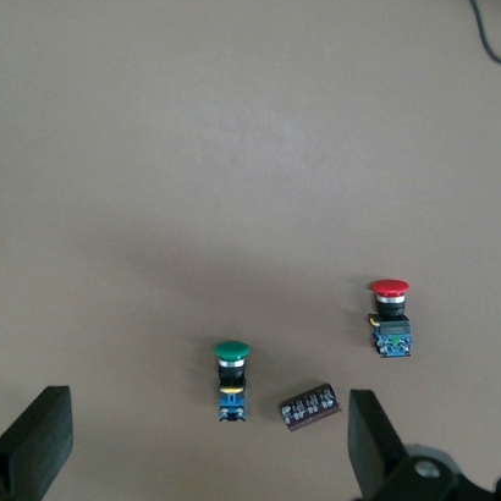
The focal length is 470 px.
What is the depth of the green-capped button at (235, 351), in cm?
51.1
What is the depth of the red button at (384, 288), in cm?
48.2
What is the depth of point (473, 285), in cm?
52.0
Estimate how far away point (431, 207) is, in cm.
51.5
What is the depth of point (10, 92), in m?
0.519
